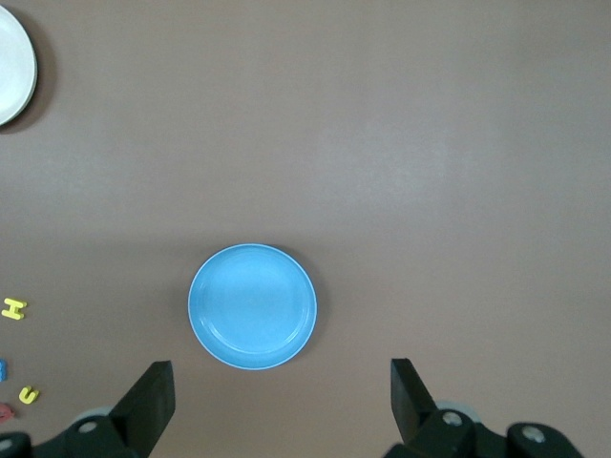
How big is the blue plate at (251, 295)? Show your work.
Real span ≈ 19.7 cm
Edge pixels: (207, 261), (297, 351)
Span in pixels = √((297 - 207)² + (351 - 261)²) = 127 px
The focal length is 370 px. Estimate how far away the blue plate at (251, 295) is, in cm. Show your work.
Depth = focal length · real span / span in pixels = 370 · 19.7 / 127 = 57.4 cm
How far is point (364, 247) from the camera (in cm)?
57.3
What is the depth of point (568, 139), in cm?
54.7
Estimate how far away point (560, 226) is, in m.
0.557
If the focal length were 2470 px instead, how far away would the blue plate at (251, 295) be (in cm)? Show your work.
Depth = focal length · real span / span in pixels = 2470 · 19.7 / 127 = 383.1 cm
